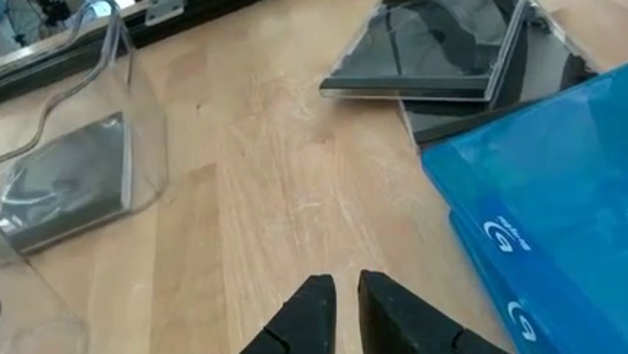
whether pixel (417, 195) is farther from the viewer than pixel (462, 281)
Return a boolean.

True

Pixel (520, 177) is how far from the camera?

22.0cm.

Length of the straight line joining pixel (548, 21) and pixel (561, 200)?

22.1cm.

Camera-to-pixel (398, 319) range?

7.9cm.

Need depth of pixel (548, 21) from the camera.

37.0cm.

farther from camera: pixel (561, 200) or pixel (538, 41)?

Pixel (538, 41).

how far between pixel (398, 319) and pixel (417, 195)

21.1cm.

